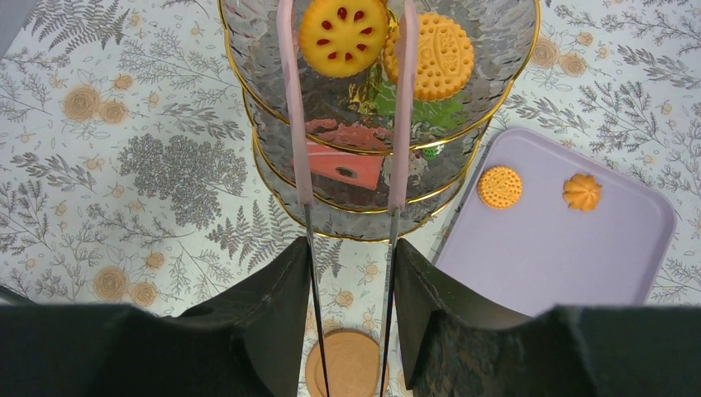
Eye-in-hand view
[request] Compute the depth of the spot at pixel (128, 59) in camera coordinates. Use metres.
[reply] Close to 0.435 m.
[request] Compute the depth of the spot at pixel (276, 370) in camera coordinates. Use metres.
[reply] Close to 0.080 m.
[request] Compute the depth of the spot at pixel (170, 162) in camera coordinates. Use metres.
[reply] Close to 0.418 m.
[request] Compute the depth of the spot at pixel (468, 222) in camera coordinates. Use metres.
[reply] Close to 0.405 m.
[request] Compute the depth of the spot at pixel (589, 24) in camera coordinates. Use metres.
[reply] Close to 0.436 m.
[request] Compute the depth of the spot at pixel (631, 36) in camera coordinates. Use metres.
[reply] Close to 0.434 m.
